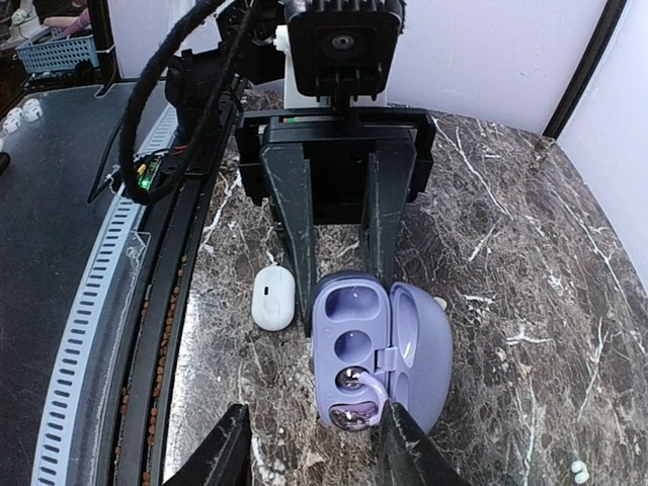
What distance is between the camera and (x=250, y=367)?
29.5 cm

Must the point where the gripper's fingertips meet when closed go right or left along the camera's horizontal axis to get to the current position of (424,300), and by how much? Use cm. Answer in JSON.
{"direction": "right", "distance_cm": 3.4}

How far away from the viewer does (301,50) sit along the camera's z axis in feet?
0.341

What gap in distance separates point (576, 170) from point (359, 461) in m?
0.713

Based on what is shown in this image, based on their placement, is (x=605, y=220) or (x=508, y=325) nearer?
(x=508, y=325)

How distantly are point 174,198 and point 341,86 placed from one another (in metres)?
0.343

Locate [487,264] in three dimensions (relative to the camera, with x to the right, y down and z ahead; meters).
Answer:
(0.217, 0.026, 0.398)

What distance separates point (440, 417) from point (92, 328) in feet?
1.132

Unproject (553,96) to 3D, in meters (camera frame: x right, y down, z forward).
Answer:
(0.564, -0.348, 0.635)

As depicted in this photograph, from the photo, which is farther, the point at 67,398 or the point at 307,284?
the point at 67,398

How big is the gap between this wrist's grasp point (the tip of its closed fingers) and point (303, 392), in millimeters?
208

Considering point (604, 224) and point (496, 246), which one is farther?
point (604, 224)

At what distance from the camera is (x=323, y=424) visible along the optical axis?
0.270 meters

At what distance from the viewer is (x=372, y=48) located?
0.103m

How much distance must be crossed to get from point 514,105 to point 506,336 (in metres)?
0.587

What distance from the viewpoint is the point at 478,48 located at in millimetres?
566

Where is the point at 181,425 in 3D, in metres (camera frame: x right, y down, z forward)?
(-0.113, 0.154, 0.253)

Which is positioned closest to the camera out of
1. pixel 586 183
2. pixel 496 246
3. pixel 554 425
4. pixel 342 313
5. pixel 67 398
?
pixel 342 313

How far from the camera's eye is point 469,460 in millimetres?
254

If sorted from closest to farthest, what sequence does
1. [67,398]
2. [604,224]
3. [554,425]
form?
[67,398]
[554,425]
[604,224]

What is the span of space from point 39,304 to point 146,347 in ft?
0.469

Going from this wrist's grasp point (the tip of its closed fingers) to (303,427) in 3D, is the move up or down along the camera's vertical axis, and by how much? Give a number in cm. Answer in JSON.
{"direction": "down", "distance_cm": 10.4}

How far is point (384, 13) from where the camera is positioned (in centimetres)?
8.7

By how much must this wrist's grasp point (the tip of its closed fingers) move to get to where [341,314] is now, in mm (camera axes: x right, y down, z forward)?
(9, -28, 25)

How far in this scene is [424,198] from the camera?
0.457 metres

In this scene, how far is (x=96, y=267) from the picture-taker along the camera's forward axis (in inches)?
13.00

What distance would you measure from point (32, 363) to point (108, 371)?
0.304ft
